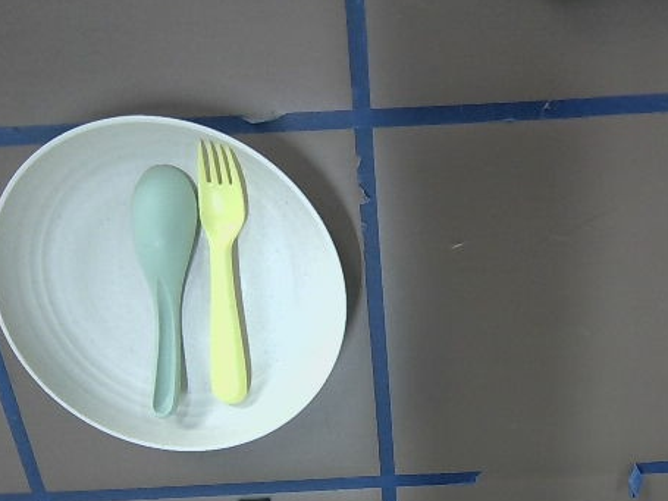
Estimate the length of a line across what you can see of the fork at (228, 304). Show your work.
True size: about 15.3 cm
Edge pixels: (218, 144), (235, 402)
Size in pixels = sqrt((235 - 218)^2 + (402 - 144)^2) = 259 px
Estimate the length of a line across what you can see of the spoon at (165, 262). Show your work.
True size: about 15.1 cm
Edge pixels: (165, 165), (165, 416)
Size in pixels = 416 - 165 = 251 px
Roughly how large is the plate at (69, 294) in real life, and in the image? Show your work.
True size: about 19.7 cm
Edge pixels: (0, 200), (332, 367)
Size in pixels = sqrt((332 - 0)^2 + (367 - 200)^2) = 372 px
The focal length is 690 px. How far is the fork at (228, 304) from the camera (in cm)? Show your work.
Depth = focal length * true size / size in pixels = 690 * 15.3 / 259 = 40.8 cm
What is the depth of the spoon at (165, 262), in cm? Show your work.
Depth = focal length * true size / size in pixels = 690 * 15.1 / 251 = 41.5 cm
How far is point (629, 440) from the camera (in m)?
0.458
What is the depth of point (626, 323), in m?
0.424
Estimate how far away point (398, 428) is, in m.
0.451
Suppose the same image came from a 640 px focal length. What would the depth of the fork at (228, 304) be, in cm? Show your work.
Depth = focal length * true size / size in pixels = 640 * 15.3 / 259 = 37.8 cm
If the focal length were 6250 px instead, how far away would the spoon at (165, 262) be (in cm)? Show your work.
Depth = focal length * true size / size in pixels = 6250 * 15.1 / 251 = 376.0 cm
